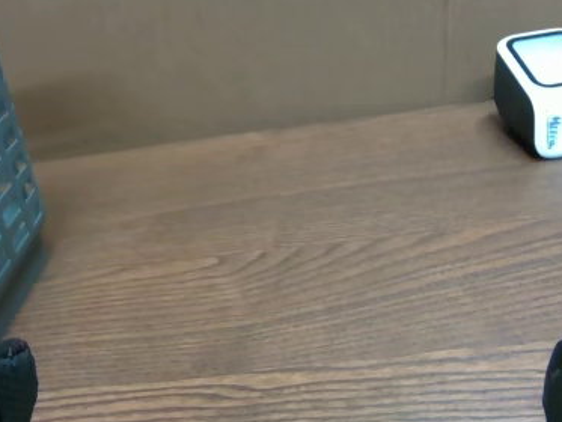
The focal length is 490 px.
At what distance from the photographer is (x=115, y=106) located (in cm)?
64.7

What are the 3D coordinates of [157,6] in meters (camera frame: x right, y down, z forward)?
(-0.147, -0.243, 0.573)

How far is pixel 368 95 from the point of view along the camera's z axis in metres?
0.612

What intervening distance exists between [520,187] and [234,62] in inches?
14.16

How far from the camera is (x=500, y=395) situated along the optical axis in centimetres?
26.8

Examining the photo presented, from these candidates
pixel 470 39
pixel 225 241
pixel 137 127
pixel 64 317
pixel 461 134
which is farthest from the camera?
pixel 137 127

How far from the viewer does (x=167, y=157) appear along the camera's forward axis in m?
0.601

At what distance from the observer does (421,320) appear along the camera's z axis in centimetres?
32.2

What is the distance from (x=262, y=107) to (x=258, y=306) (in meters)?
0.342

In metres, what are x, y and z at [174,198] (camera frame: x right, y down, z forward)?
(-0.112, -0.014, 0.512)

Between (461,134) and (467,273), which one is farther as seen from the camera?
(461,134)

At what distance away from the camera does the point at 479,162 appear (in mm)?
478

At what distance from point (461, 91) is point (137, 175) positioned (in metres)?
0.407

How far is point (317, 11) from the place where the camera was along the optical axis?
0.563 m

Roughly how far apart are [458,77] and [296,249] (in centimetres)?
33.8

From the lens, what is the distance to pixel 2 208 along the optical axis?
361mm

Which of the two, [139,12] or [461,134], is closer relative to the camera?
[461,134]

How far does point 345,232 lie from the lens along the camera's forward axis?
1.359 feet

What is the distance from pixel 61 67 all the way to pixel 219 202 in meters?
0.316

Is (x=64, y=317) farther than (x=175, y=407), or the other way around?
(x=64, y=317)

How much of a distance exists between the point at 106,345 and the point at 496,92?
18.01 inches

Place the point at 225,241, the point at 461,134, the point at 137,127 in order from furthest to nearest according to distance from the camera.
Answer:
the point at 137,127 → the point at 461,134 → the point at 225,241

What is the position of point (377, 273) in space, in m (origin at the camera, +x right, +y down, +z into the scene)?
(0.072, 0.046, 0.366)
